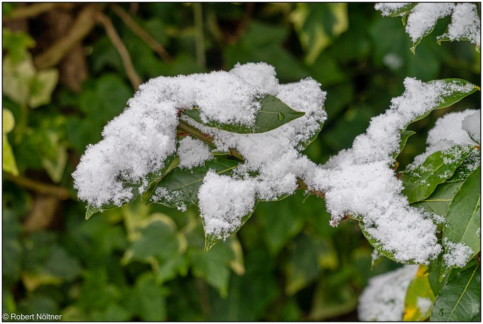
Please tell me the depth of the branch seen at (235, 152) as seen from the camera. It's roughly 33.1 cm from the lens.
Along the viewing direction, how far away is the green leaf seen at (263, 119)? Maybe 30.9 cm.
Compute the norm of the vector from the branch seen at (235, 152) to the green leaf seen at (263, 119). I'd say 3.2 cm.
